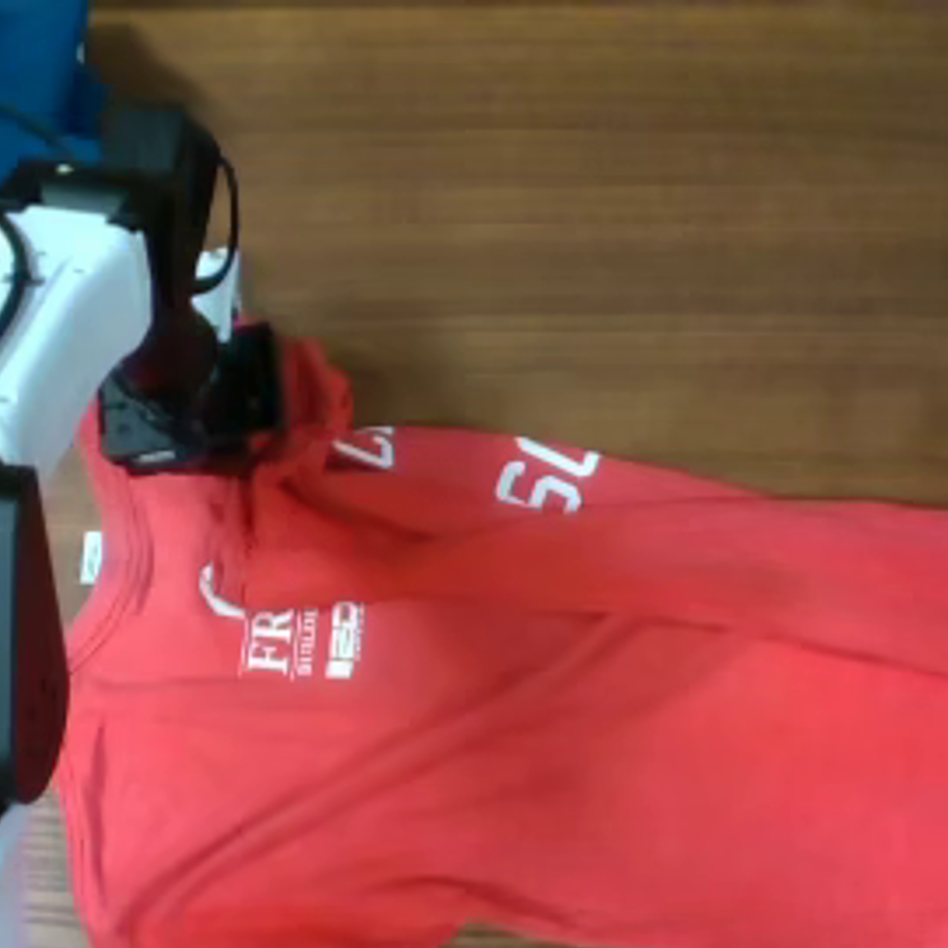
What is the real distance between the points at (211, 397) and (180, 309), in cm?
9.6
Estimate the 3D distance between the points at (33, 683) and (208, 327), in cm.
31.3
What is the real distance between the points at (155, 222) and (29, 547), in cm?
21.5
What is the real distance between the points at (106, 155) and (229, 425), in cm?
15.3
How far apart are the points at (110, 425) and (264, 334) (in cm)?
9.8
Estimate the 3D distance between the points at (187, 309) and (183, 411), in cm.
9.6
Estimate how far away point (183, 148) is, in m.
0.787
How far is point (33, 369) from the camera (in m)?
0.590
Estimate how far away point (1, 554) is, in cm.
52.7
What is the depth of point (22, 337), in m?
0.602
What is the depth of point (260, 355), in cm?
86.2
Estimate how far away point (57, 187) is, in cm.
68.9
